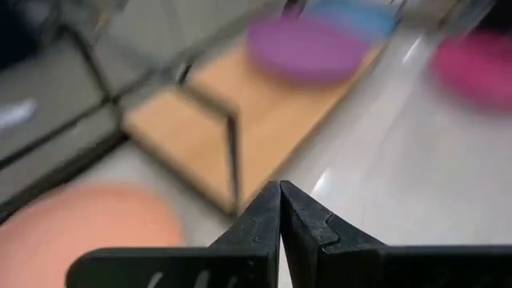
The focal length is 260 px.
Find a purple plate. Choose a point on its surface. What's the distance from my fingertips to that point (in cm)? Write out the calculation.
Where the fingertips would meet: pixel (282, 191), depth ≈ 11.0 cm
Purple plate: pixel (301, 48), depth ≈ 38.7 cm
Forward = object depth - fingertip depth = 38.7 - 11.0 = 27.7 cm
Right of the fingertips ≈ 5.4 cm
Down from the fingertips ≈ -16.5 cm
Distance = √(forward² + right² + down²) = √(27.7² + 5.4² + (-16.5)²) = 32.7 cm
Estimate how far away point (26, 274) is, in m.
0.25
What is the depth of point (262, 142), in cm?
29.5
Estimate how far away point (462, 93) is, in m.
0.40
